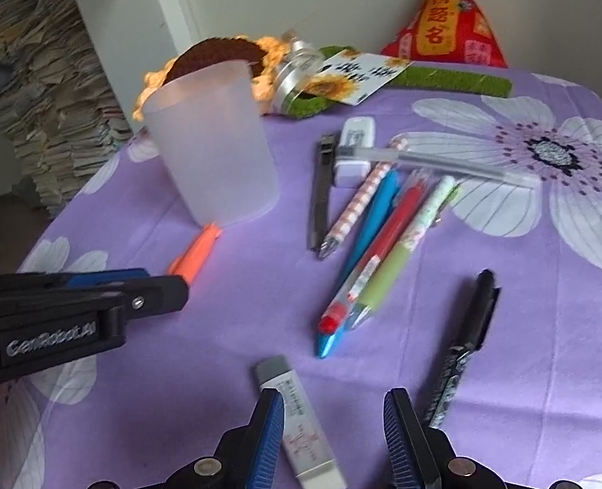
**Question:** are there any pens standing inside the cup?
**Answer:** no, the cup looks empty.

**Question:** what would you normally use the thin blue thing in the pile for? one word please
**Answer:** writing

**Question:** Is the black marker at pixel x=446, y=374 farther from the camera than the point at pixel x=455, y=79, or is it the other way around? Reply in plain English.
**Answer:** the point at pixel x=455, y=79

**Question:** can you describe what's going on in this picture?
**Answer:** black robot grippers are reaching over a table with a purple flowered cloth. a bunch of pens, a couple of erasers and a frosted cup are spread out on it. at the back there's a sunflower-like decoration with a small card and a red bag, and a big stack of papers is off to the left.

